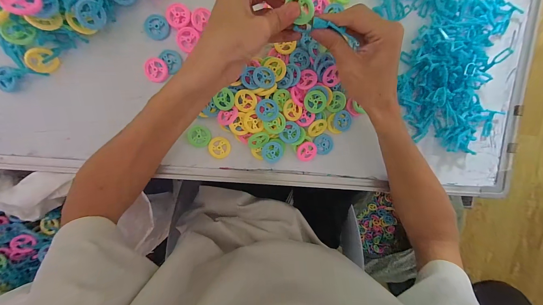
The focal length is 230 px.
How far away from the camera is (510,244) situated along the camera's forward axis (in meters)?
0.985

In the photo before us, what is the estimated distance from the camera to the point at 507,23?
1.132 ft

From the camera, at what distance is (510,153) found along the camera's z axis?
14.64 inches

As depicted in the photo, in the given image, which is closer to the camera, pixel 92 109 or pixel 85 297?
pixel 85 297

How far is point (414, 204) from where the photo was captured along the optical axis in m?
0.309

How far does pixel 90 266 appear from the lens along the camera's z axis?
0.704 ft

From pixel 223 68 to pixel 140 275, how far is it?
0.234 meters

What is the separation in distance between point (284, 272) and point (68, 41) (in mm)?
412

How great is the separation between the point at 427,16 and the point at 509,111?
20.6cm

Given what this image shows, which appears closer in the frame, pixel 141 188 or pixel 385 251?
pixel 141 188

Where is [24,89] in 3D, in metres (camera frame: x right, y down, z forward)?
(-0.306, -0.078, 0.285)

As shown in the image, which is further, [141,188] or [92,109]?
[92,109]

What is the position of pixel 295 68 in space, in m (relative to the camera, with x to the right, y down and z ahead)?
(0.032, -0.112, 0.306)

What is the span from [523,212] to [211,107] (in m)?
1.375

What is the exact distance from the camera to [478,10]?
1.106 feet

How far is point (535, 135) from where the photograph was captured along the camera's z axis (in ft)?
3.100

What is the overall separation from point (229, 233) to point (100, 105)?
0.275 metres

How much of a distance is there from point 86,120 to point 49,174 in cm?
8.0

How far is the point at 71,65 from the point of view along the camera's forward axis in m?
0.290

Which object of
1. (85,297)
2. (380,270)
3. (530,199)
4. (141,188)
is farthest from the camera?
(530,199)

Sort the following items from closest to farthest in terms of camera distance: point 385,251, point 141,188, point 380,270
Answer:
1. point 141,188
2. point 380,270
3. point 385,251

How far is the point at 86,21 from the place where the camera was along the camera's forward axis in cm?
25.7

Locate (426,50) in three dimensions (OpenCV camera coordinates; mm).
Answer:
(221, -145, 326)
